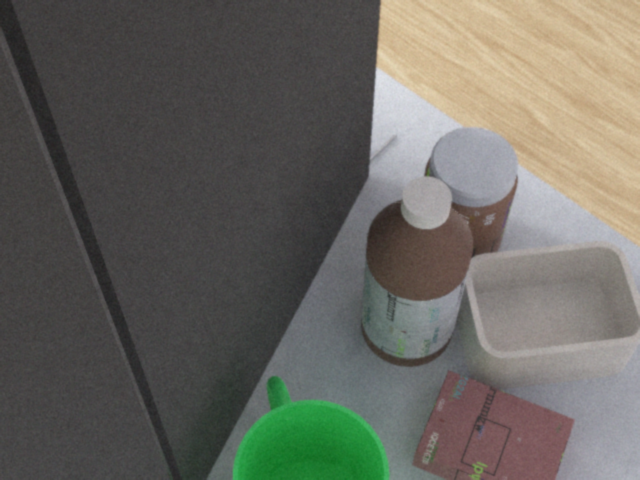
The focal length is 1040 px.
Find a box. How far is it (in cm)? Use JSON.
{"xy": [490, 435], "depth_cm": 70.8}
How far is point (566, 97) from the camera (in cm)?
192.3
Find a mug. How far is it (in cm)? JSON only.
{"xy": [309, 442], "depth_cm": 69.0}
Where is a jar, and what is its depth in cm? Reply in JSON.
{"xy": [477, 181], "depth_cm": 72.3}
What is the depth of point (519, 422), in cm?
71.2
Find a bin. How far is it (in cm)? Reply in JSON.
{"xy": [549, 315], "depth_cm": 78.1}
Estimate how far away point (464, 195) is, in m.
0.718
